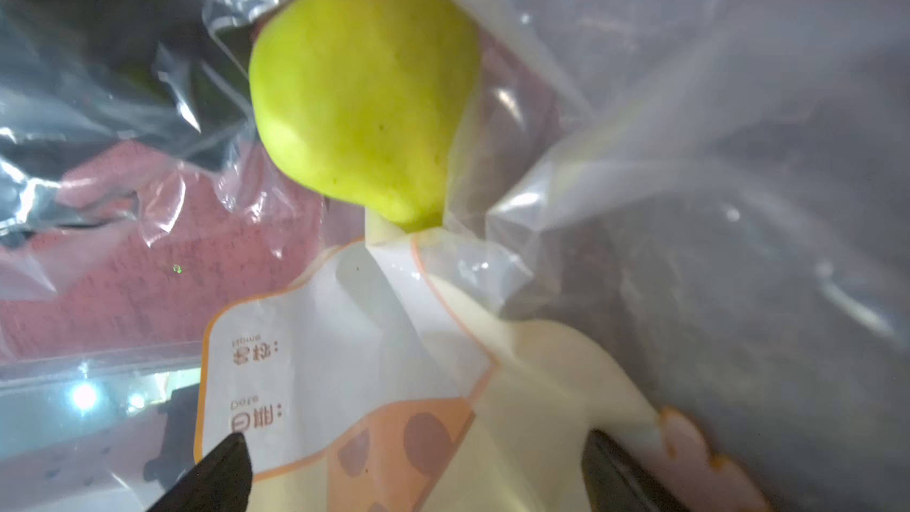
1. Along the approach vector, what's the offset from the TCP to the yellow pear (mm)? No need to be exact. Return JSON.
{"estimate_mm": 49}
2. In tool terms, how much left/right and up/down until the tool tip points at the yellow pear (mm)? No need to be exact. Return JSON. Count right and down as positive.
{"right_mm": -15, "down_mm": -86}
